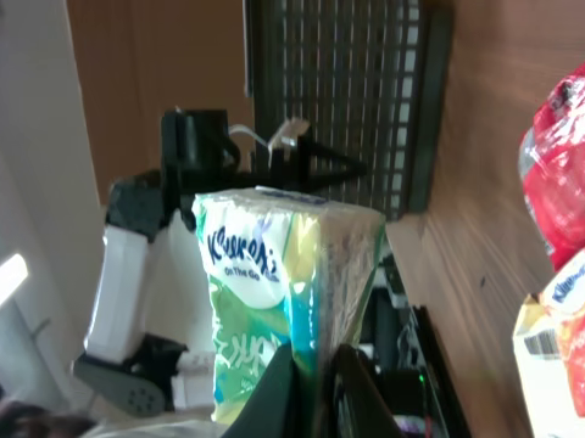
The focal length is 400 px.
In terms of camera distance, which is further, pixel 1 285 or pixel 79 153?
pixel 79 153

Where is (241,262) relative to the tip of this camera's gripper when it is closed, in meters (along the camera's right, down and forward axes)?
(-0.018, -0.024, 0.003)

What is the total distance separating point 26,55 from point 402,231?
2.418 m

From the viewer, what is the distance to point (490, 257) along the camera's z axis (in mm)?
393

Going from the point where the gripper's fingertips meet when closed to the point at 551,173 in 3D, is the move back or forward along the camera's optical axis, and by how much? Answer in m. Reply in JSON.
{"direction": "forward", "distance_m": 0.125}

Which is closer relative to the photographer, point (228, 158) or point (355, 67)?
point (228, 158)

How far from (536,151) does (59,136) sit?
105.84 inches

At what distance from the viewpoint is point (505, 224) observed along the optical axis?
364mm

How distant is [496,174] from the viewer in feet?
1.256

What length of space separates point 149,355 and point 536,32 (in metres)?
0.550

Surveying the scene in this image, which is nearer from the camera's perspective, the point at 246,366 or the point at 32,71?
the point at 246,366

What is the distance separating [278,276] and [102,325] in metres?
0.461

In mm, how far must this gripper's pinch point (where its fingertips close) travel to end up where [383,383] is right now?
458

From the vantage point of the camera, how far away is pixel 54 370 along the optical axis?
8.889 feet

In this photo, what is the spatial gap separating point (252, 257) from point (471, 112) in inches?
17.18

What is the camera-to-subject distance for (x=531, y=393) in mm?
233

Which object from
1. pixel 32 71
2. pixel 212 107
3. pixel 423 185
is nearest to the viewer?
pixel 423 185

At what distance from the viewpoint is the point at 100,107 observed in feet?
3.060

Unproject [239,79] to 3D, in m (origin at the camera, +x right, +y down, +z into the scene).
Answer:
(-0.116, -0.310, 0.885)

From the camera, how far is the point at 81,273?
8.901 ft

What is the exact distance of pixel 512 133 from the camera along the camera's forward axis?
1.151 ft

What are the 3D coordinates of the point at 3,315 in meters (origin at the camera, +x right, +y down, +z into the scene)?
(-1.681, 0.565, 2.392)

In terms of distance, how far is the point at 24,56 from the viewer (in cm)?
225.4

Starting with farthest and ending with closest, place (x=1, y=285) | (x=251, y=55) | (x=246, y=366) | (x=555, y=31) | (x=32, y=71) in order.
(x=32, y=71) > (x=1, y=285) > (x=251, y=55) > (x=555, y=31) > (x=246, y=366)

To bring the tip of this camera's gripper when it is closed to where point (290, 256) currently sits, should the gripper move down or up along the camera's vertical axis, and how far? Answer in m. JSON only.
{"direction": "up", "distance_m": 0.026}

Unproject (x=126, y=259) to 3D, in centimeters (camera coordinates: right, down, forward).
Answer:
(-18.6, 4.6, 45.6)

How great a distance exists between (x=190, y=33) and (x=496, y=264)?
774mm
